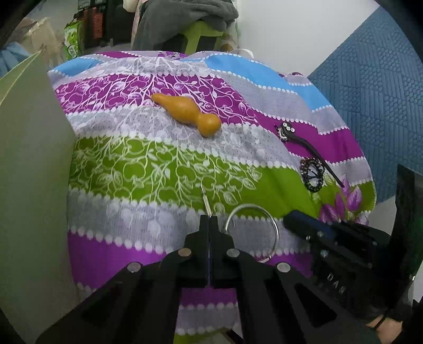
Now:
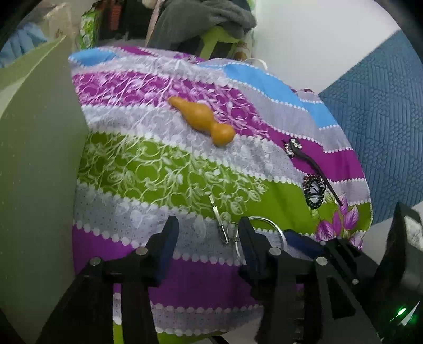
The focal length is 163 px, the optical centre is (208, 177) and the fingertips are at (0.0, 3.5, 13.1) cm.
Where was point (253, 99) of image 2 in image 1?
[239, 87]
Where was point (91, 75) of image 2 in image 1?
[74, 83]
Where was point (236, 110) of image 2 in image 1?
[221, 99]
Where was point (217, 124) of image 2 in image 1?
[202, 115]
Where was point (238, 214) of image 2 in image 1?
[232, 204]
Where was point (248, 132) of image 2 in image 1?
[235, 120]
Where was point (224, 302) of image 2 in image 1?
[224, 297]
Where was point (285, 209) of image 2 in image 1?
[283, 195]
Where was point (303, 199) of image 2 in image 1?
[301, 183]
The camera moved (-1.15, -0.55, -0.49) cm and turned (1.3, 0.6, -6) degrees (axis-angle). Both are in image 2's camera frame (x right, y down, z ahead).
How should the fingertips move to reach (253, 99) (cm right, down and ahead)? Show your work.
Match in image 1: (239, 87)
Lens distortion: too large to triangulate
Estimated depth ≈ 23.0 cm
Right of the camera ≈ 7.1 cm
Down from the camera ≈ -12.3 cm
From the fingertips = (right, down, depth) − fingertips = (7.1, -12.3, 23.0) − (0.0, 3.5, 13.1) = (7.1, -15.8, 9.9) cm
Would the fingertips close on that exact spot? no
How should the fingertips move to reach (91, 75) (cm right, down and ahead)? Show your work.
Match in image 1: (74, 83)
Lens distortion: too large to triangulate
Estimated depth ≈ 14.4 cm
Right of the camera ≈ -15.8 cm
Down from the camera ≈ -13.9 cm
From the fingertips = (right, down, depth) − fingertips = (-15.8, -13.9, 14.4) − (0.0, 3.5, 13.1) = (-15.8, -17.4, 1.3) cm
Would the fingertips close on that exact spot? no
